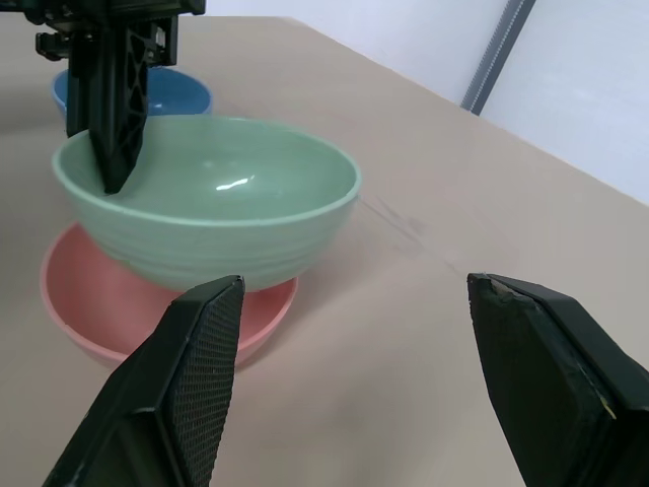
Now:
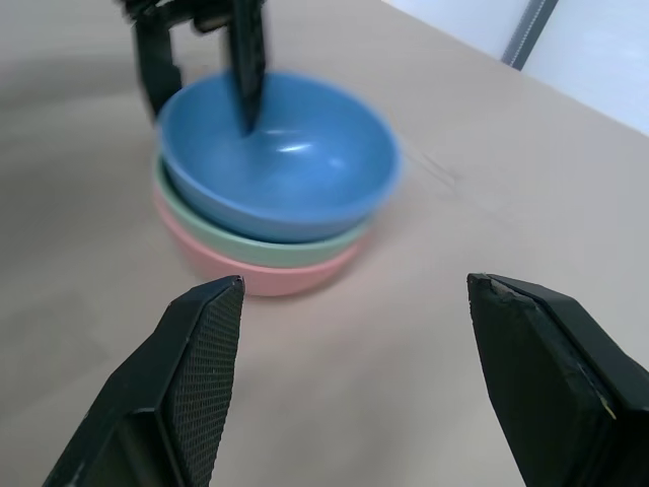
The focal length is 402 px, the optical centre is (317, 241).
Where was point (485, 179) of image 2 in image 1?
[446, 227]
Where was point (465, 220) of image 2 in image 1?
[427, 272]
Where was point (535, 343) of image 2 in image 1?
on the gripper
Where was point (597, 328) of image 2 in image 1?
on the gripper
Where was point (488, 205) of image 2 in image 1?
[450, 255]
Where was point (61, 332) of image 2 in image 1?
out of view
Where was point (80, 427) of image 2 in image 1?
on the gripper
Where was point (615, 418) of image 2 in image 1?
on the gripper
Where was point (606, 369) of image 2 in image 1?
on the gripper
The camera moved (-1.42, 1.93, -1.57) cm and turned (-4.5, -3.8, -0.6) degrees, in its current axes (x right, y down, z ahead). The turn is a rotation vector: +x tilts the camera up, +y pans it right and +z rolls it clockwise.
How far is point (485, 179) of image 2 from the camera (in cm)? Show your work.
In image 1: (446, 227)
Lens distortion: small
Corrected for the turn = (446, 227) rotated by (4.5, 3.8, 0.6) degrees = (477, 196)
Disparity in y = 196 - 179 = 17 px
Pixels from centre = 196 - 241 = -45 px
Depth = (focal length * move down - pixels from centre * move ahead) / disparity = (402 * 1.93 - (-45) * (-1.57)) / 17 = (775.86 - 70.65) / 17 = 705.21 / 17 = 41.5 cm
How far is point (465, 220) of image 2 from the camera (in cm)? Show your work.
In image 1: (427, 272)
Lens distortion: small
Corrected for the turn = (427, 272) rotated by (4.5, 3.8, 0.6) degrees = (456, 242)
Disparity in y = 242 - 220 = 22 px
Pixels from centre = 242 - 241 = 1 px
Depth = (focal length * move down - pixels from centre * move ahead) / disparity = (402 * 1.93 - 1 * (-1.57)) / 22 = (775.86 - (-1.57)) / 22 = 777.43 / 22 = 35.3 cm
